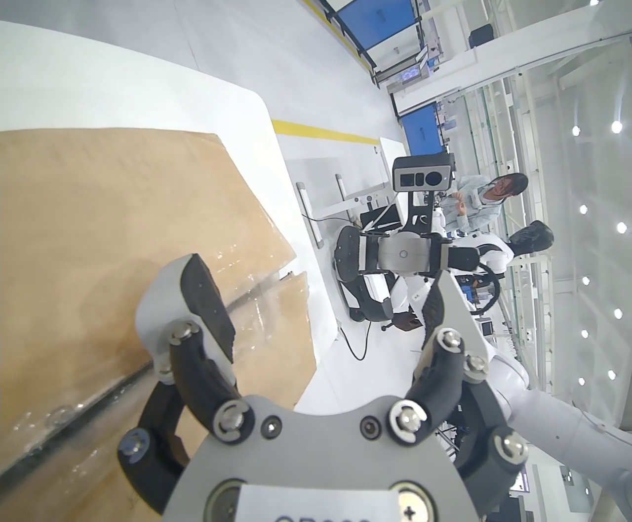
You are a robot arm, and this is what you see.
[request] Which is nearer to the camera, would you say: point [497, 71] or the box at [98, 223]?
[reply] The box at [98, 223].
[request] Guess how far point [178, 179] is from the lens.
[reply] 144 millimeters.
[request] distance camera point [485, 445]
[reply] 61 millimeters.
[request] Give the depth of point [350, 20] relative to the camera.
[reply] 2922 millimeters.
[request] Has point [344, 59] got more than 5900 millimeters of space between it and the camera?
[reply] No.
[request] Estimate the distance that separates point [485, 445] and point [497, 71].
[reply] 5925 millimeters.
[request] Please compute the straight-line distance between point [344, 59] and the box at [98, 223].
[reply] 3992 millimeters.
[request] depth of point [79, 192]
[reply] 103 millimeters.
